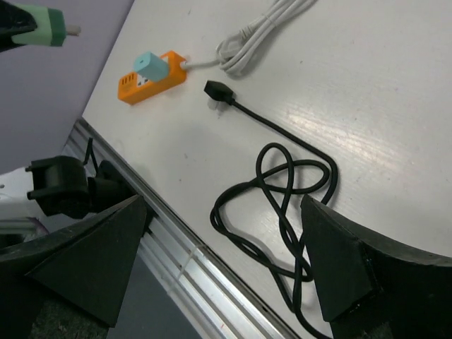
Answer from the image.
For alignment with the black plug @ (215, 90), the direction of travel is left.
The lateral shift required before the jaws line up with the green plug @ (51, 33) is 168 millimeters to the left.
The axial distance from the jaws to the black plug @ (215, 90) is 258 millimeters.
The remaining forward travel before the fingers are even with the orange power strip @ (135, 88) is 366 millimeters.
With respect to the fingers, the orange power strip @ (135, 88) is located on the left.
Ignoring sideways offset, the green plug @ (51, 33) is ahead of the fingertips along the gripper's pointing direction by 183 millimeters.
